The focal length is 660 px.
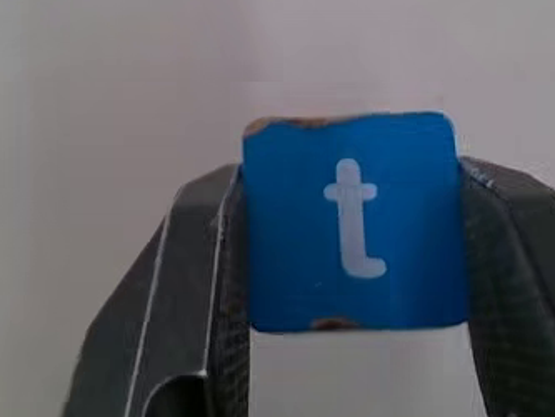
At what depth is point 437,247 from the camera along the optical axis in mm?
92

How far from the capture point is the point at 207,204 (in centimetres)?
8.4

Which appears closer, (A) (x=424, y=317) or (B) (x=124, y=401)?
(B) (x=124, y=401)

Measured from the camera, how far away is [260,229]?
0.094m

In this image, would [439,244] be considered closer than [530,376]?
No

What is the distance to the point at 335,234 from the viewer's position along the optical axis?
0.305 feet

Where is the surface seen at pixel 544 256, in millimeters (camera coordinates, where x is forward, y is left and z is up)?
(68, -27, -5)

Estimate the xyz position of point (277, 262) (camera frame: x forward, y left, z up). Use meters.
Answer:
(0.093, 0.000, -0.007)

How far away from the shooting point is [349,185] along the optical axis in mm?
94

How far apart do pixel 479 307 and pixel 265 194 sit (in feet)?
0.107

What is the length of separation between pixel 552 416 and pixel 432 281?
0.030 m

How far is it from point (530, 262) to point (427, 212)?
2.6 centimetres

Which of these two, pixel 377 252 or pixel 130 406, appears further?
pixel 377 252

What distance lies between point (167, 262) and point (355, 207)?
0.032 m

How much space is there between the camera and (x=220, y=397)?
6.5cm

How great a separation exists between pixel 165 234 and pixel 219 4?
0.273 ft

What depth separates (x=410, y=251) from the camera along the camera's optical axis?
0.092m

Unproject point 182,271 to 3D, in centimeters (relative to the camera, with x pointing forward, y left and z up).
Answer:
(7.1, 1.0, -0.7)

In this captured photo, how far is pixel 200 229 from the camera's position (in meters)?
0.078

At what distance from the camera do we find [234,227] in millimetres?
85
